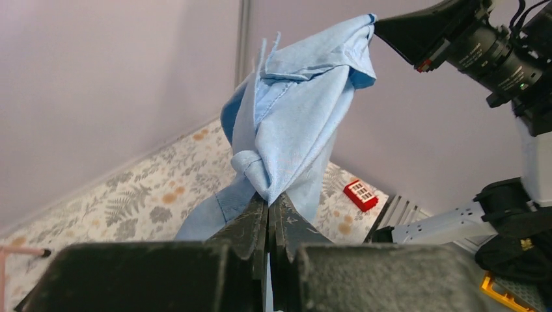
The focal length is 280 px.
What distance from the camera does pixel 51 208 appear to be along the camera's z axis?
74.2 cm

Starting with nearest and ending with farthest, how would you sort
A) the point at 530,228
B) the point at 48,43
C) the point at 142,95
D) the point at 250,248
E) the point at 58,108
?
the point at 250,248, the point at 530,228, the point at 48,43, the point at 58,108, the point at 142,95

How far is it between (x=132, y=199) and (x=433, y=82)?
89.5cm

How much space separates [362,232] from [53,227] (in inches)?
33.28

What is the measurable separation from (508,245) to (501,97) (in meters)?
0.62

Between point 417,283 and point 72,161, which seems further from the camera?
point 72,161

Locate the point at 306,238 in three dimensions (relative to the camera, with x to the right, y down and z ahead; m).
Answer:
(0.008, 0.023, 0.080)

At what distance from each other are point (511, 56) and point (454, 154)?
52.4cm

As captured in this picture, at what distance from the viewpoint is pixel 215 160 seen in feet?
3.17

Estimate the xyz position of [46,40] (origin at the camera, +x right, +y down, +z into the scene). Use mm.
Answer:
(-470, -241, 563)

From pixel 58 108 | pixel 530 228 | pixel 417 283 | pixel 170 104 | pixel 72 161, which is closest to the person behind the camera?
pixel 417 283

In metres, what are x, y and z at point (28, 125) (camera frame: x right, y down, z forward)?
(-0.548, -0.074, 0.611)

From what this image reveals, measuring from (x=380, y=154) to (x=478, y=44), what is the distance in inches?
24.60

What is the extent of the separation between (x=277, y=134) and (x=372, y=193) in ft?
2.76

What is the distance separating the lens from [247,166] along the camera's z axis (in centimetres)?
13.5

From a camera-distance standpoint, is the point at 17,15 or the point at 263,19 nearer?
the point at 17,15

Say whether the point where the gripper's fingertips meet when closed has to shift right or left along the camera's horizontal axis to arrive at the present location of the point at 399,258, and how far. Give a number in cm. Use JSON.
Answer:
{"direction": "right", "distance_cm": 1.6}

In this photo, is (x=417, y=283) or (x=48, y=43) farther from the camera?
(x=48, y=43)

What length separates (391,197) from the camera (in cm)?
96.9

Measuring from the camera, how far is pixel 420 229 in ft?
2.01

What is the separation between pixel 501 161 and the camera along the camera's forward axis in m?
0.74

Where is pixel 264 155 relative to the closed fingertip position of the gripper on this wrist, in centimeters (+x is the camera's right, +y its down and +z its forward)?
(-0.4, -2.0, -1.1)

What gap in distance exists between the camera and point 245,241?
0.252ft

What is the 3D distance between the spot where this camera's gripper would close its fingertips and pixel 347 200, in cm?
82.3

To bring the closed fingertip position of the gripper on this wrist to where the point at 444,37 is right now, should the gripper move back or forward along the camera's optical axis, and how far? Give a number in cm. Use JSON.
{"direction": "forward", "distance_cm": 19.7}

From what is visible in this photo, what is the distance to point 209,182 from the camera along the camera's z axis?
892 millimetres

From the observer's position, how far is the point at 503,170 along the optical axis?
2.449ft
